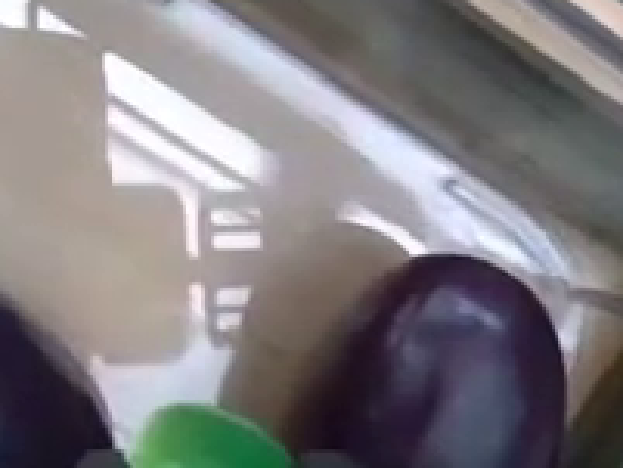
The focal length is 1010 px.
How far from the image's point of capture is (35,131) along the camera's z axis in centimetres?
18.1

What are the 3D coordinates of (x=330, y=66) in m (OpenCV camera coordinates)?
(0.002, -0.030, 0.194)

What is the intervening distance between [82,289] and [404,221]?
63 millimetres

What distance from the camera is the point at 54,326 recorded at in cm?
18.6

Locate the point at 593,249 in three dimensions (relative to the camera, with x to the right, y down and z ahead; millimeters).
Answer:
(54, 4, 214)

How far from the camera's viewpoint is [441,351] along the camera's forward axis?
0.17 m

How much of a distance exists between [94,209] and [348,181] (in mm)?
49

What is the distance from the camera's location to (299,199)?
0.20 m

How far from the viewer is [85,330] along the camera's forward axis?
0.19 meters

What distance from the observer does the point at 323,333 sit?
0.20 m

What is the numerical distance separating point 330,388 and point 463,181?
53 mm

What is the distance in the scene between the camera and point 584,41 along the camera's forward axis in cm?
19.9

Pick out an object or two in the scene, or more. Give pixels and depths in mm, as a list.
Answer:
- long purple toy eggplant (438,385): 170 mm

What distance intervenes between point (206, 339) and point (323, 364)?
0.086 ft

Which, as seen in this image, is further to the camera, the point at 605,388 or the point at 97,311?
the point at 605,388

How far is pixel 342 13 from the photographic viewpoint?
7.26 inches
